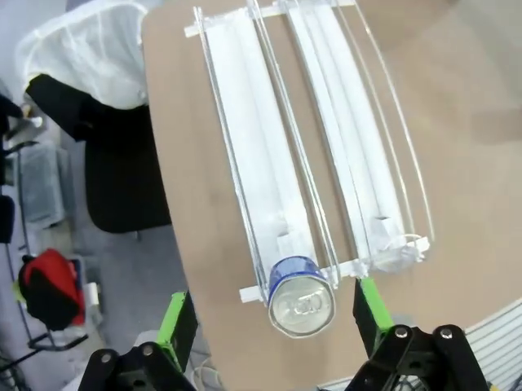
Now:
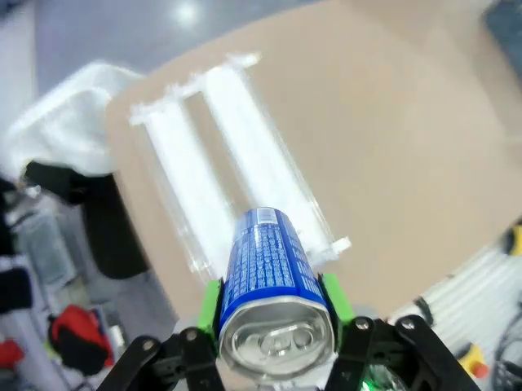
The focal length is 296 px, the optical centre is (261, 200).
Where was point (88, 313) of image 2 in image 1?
[67, 262]
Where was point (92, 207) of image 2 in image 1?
[99, 144]
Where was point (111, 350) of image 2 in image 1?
[83, 307]
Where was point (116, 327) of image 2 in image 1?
[94, 285]
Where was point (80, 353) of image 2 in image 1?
[49, 304]
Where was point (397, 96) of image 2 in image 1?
[498, 93]
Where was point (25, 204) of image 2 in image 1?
[27, 131]
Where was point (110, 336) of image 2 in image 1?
[86, 293]
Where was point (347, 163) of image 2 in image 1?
[443, 149]
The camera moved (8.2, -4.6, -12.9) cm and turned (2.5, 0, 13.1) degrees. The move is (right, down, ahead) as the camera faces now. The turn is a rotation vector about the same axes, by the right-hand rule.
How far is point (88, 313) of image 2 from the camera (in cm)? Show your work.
Same point in image 1: (67, 262)
Lens distortion: too large to triangulate
Estimated depth: about 121.4 cm
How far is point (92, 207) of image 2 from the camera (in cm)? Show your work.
Same point in image 1: (99, 144)
Lens distortion: too large to triangulate
Estimated depth: about 100.5 cm
